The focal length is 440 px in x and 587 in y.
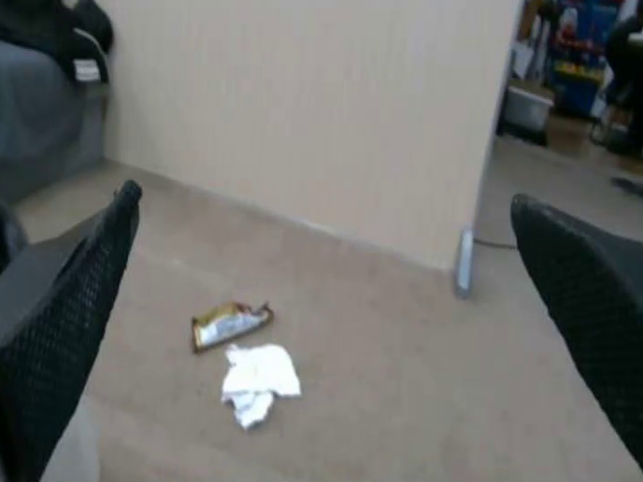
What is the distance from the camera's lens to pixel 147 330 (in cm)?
82.6

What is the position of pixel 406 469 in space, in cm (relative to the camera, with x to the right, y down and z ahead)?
(13.1, 26.6, 70.3)

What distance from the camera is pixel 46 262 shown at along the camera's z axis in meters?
0.087

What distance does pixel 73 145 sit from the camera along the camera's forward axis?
1.302 metres

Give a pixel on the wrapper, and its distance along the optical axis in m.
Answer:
(230, 324), 0.853 m

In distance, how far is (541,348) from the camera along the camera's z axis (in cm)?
109.8

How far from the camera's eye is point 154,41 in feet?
4.411

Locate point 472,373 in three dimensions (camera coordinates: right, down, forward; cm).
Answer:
(31.5, 20.8, 95.1)

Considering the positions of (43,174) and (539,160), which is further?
(539,160)

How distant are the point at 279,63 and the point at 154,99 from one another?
0.434m

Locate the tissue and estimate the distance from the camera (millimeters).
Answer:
(258, 382), 766 millimeters

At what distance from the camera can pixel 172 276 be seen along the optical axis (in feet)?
3.266

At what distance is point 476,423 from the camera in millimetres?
827

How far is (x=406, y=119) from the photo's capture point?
1275 millimetres

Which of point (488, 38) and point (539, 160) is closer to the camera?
point (488, 38)

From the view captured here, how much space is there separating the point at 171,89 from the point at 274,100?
1.139 ft

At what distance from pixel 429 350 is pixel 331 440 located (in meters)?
0.353

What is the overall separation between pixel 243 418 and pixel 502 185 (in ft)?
6.681

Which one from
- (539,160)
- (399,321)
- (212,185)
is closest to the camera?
(399,321)
